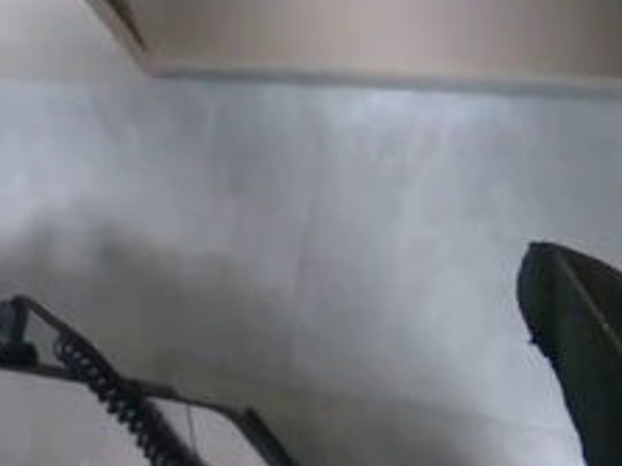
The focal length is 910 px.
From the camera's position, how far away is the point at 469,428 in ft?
2.482

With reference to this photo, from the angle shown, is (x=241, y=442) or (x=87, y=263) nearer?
(x=241, y=442)

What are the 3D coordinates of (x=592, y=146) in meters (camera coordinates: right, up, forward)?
(0.214, 0.066, 0.784)

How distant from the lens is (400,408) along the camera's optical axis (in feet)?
2.516

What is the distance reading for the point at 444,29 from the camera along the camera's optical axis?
68.2cm

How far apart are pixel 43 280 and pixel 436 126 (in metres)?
0.376

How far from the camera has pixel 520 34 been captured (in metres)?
0.675

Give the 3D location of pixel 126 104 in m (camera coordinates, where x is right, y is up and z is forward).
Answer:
(-0.174, 0.121, 0.853)

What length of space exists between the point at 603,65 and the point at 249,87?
303mm

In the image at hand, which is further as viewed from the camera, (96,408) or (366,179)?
(366,179)

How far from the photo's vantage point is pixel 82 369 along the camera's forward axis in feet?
1.862

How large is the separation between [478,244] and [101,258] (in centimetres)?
32.7

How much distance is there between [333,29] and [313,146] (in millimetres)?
142

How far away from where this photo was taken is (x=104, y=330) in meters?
0.815

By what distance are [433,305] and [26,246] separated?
375mm

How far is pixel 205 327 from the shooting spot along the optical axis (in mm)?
803

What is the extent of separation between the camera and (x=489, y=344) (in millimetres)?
767

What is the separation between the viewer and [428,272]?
2.574ft

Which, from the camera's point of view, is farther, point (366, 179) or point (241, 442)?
point (366, 179)

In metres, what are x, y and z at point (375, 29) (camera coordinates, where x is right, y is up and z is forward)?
(0.042, 0.145, 0.689)

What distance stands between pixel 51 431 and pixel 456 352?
34.9cm
